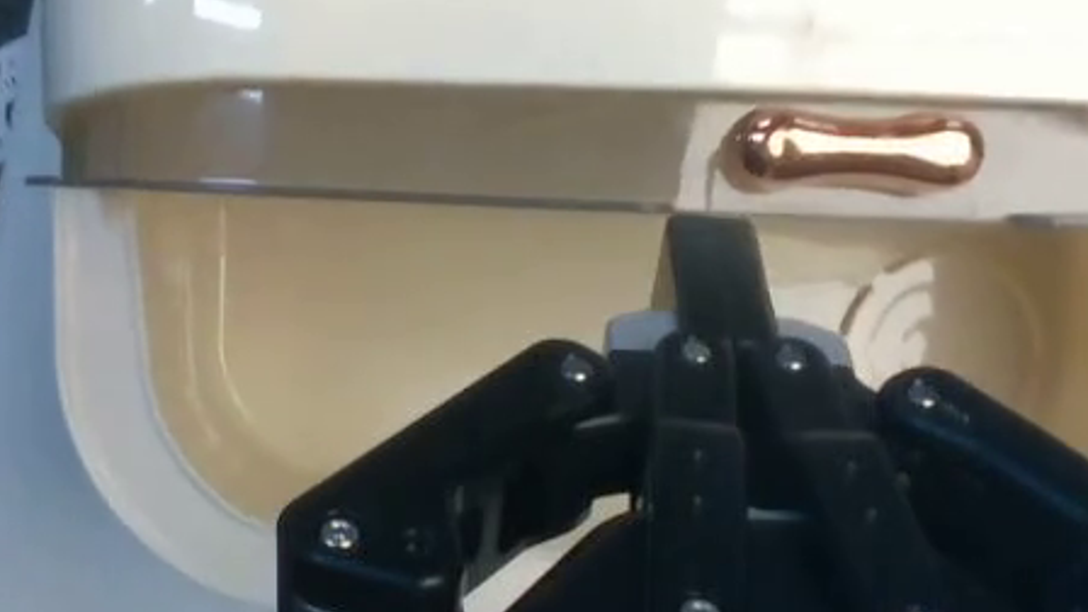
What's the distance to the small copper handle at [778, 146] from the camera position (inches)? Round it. I'd say 11 inches.
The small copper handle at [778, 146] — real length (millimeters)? Around 47 millimeters long.
